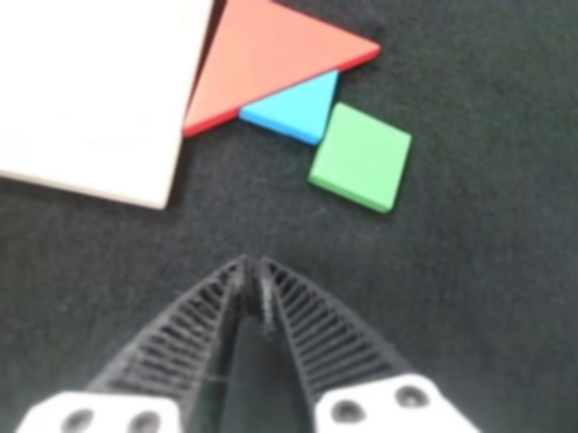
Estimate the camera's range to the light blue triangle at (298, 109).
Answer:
6.6 inches
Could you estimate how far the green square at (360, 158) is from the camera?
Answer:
6.6 inches
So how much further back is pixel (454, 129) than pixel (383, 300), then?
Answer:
1.0 inches
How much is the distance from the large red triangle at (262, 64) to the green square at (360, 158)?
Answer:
2.2 inches
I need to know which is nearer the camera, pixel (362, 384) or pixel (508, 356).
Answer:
pixel (362, 384)
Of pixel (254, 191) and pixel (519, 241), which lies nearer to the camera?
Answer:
pixel (254, 191)
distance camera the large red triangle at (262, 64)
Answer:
6.7 inches
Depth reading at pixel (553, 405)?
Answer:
6.7 inches
